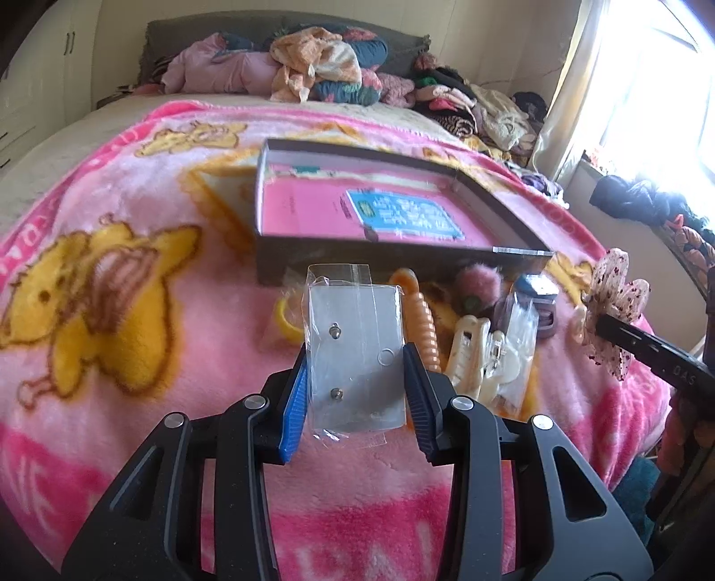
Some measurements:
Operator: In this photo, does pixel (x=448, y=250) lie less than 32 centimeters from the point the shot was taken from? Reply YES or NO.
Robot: YES
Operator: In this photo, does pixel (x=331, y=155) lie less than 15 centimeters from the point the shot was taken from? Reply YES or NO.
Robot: NO
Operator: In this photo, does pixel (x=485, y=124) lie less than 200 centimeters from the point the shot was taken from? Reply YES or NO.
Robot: YES
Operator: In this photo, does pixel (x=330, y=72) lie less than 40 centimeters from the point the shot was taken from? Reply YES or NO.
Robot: NO
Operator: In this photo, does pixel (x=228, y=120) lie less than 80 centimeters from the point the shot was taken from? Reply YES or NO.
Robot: YES
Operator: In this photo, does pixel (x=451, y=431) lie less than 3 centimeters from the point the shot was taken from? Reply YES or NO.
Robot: NO
